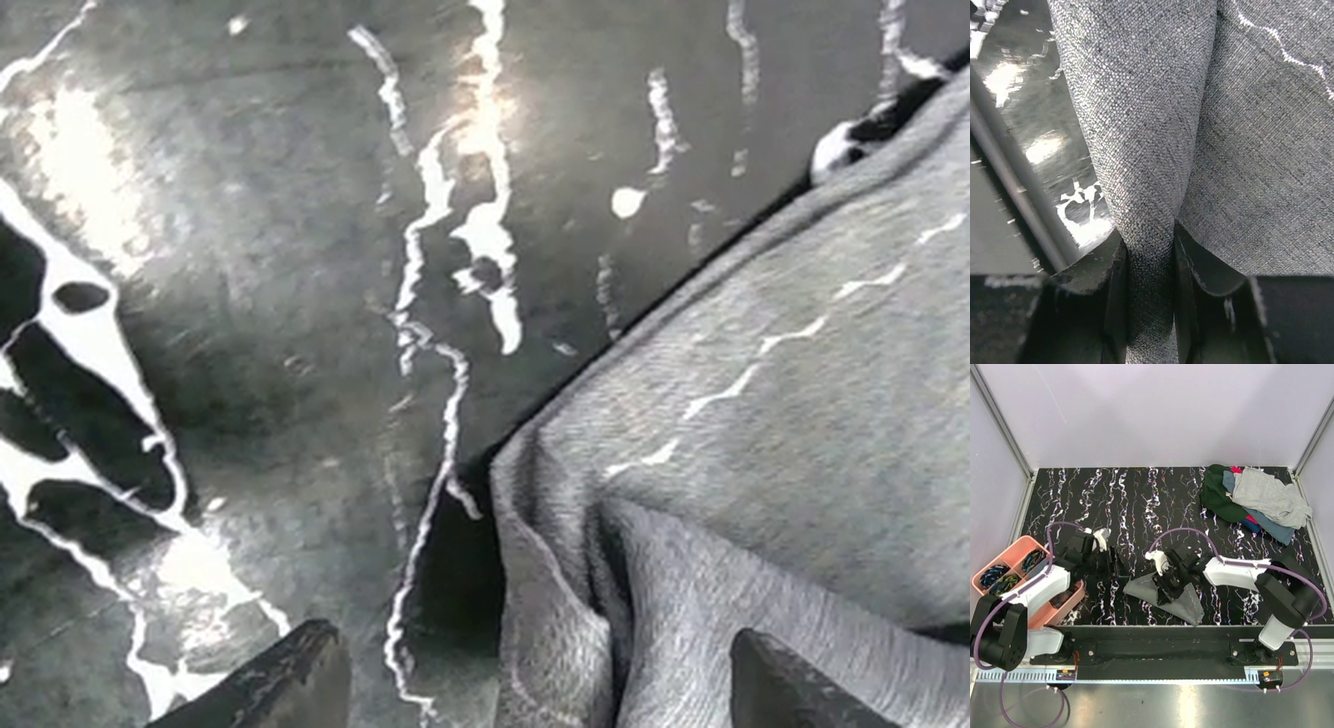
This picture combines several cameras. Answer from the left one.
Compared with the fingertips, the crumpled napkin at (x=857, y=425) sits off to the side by 2.9 inches right.
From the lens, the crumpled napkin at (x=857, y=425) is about 10.1 inches away.
